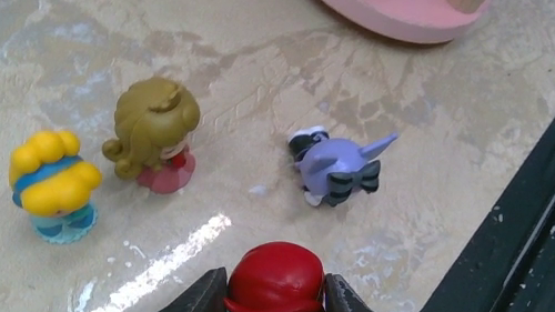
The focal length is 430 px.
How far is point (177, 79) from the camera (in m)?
0.243
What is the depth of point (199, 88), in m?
0.246
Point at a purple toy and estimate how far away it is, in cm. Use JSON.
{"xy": [336, 164], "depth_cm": 21.1}
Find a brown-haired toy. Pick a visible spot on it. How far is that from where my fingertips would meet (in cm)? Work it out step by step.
Where the fingertips would meet: pixel (276, 284), depth ≈ 14.8 cm
Brown-haired toy: pixel (154, 137), depth ≈ 17.6 cm
Forward = object depth − fingertip depth = 17.6 − 14.8 = 2.8 cm
Right of the fingertips ≈ -5.1 cm
Down from the fingertips ≈ -5.5 cm
Distance = √(forward² + right² + down²) = √(2.8² + (-5.1)² + (-5.5)²) = 8.0 cm
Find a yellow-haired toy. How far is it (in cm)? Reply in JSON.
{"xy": [52, 180], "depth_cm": 15.3}
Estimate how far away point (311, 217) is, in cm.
23.6
